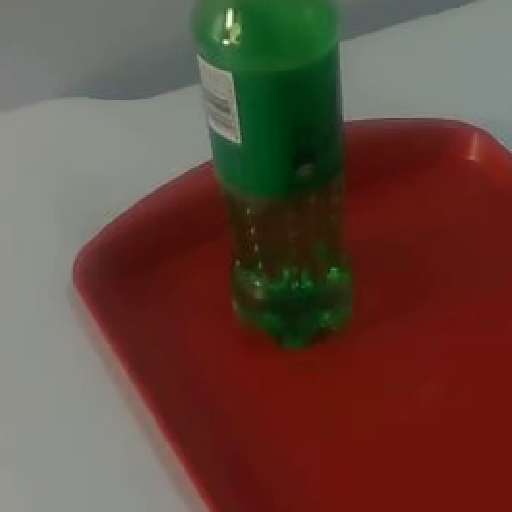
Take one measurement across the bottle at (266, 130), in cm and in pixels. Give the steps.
Physical size ≈ 5.6 cm
Endpoints: (208, 133), (340, 127)
Size in pixels = √((340 - 208)² + (133 - 127)²) = 132 px
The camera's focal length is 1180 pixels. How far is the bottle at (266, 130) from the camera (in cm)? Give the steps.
Distance = focal length × physical size / size in pixels = 1180 × 5.6 / 132 = 50.1 cm
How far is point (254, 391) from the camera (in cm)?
57.1
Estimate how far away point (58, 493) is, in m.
0.532
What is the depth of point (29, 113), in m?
0.750
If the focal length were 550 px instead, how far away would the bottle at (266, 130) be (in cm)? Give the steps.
Distance = focal length × physical size / size in pixels = 550 × 5.6 / 132 = 23.3 cm
